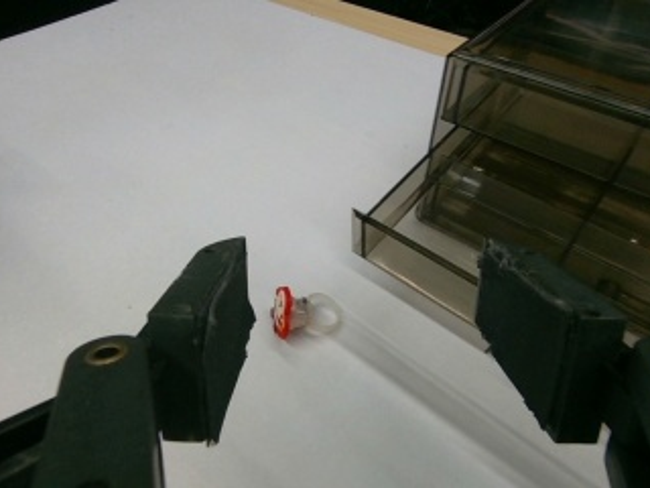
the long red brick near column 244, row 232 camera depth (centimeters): long red brick not found
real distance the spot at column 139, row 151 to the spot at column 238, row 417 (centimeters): 21.3
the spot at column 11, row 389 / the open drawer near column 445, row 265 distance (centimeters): 20.0
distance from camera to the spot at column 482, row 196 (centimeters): 23.1
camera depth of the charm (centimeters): 20.2
